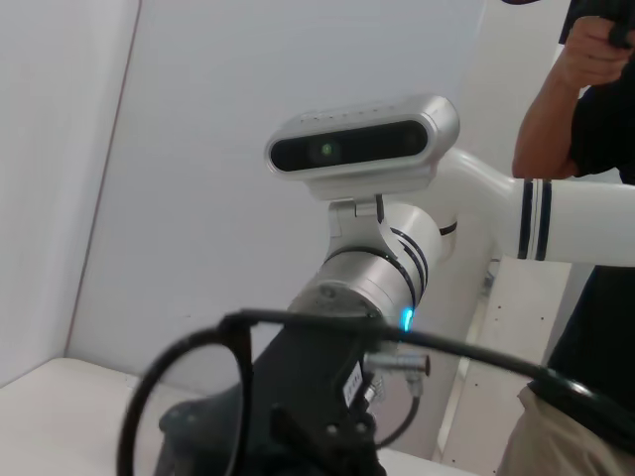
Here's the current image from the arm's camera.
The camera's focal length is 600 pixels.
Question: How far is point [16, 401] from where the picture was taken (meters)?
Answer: Somewhere near 0.62 m.

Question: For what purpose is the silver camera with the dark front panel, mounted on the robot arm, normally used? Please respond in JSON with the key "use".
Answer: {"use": "capturing images of the robot's surroundings"}

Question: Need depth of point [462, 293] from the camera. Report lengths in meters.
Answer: It's about 1.66 m away.

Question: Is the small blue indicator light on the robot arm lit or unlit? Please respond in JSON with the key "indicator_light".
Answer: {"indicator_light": "lit"}

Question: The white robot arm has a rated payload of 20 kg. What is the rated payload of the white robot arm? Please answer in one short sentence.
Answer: The rated payload of the white robot arm is 20 kg.

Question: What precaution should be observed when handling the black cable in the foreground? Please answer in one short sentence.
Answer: Avoid bending the cable sharply or pulling on it forcefully.

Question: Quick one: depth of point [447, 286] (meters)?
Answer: I'd say 1.66 m.

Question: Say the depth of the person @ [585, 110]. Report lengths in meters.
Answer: It's about 0.79 m away.

